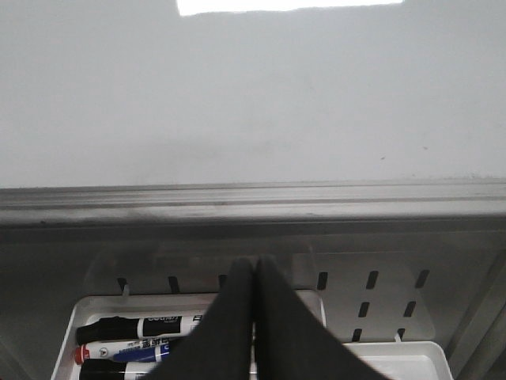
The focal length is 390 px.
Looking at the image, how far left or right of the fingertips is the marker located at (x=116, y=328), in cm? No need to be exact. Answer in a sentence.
In the left-right direction, the marker located at (x=116, y=328) is displaced from the claw by 11 cm to the left.
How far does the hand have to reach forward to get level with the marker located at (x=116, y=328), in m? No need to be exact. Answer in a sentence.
Along the tool axis, the marker located at (x=116, y=328) sits beyond the tool tip by 0.15 m.
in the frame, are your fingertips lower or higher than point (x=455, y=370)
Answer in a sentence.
In the frame, the fingertips appear higher than point (x=455, y=370).
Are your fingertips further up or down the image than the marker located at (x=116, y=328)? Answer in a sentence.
The fingertips are further up in the image.
